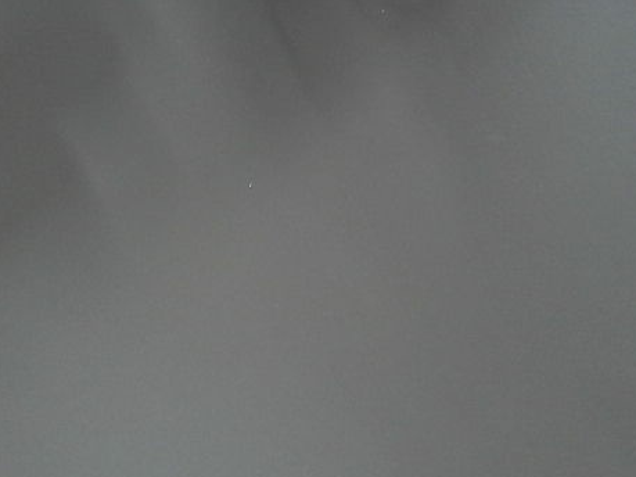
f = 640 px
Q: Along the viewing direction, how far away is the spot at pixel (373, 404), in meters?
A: 0.392 m
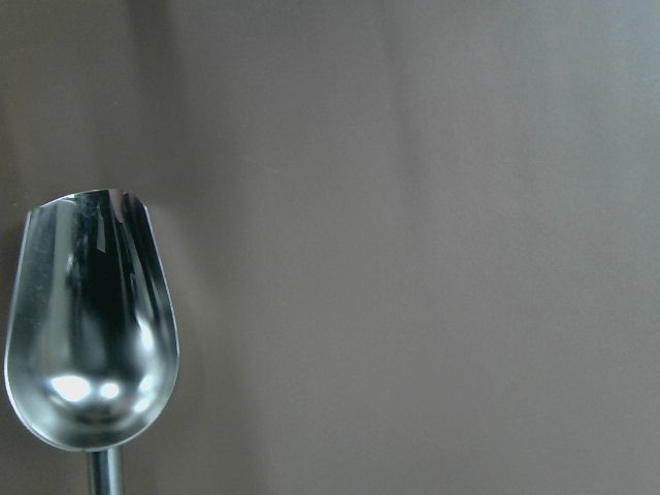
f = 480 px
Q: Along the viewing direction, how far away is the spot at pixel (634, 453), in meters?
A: 0.325 m
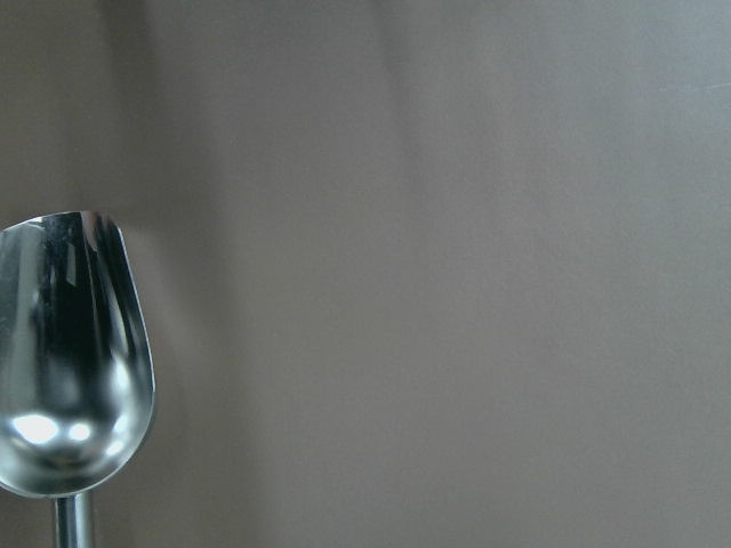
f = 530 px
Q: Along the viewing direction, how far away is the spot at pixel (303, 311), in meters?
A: 0.311 m
